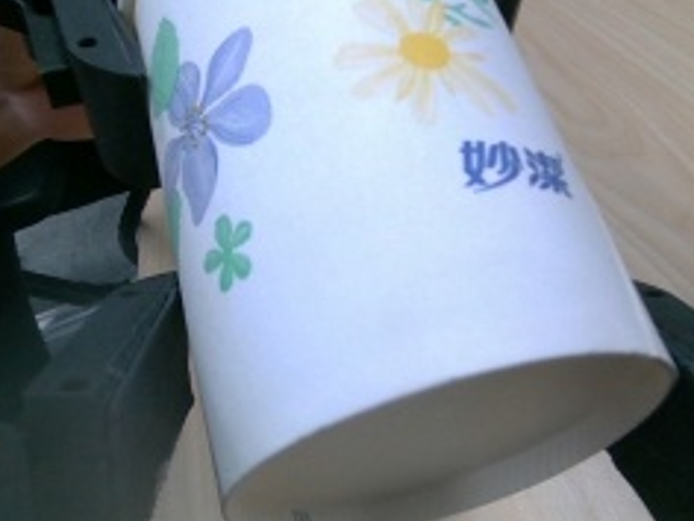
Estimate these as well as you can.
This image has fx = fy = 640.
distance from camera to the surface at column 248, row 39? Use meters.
Around 0.070 m.
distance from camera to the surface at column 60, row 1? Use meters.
Around 0.099 m.
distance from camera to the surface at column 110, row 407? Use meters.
Around 0.067 m.
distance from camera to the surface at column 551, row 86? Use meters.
Around 0.361 m.
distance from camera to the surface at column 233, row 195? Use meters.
Around 0.067 m.
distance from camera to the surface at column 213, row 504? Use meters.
Around 0.226 m.
